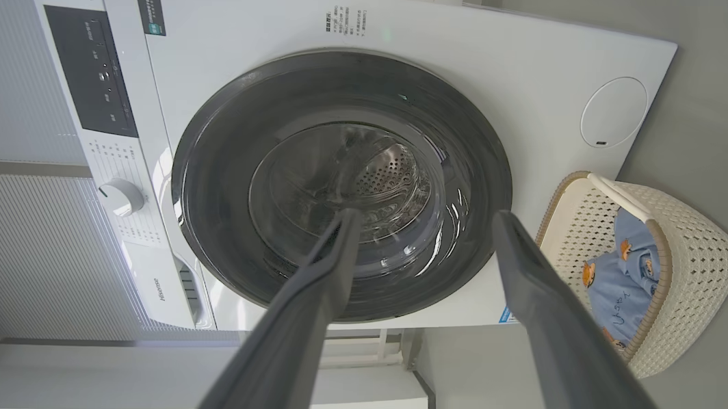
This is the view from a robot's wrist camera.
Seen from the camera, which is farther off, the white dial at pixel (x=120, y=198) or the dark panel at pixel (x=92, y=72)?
The white dial is the farther one.
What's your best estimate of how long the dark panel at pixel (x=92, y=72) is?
Probably 14.6 cm.
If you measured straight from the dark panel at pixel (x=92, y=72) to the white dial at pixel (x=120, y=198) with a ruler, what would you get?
That's roughly 16.9 cm.
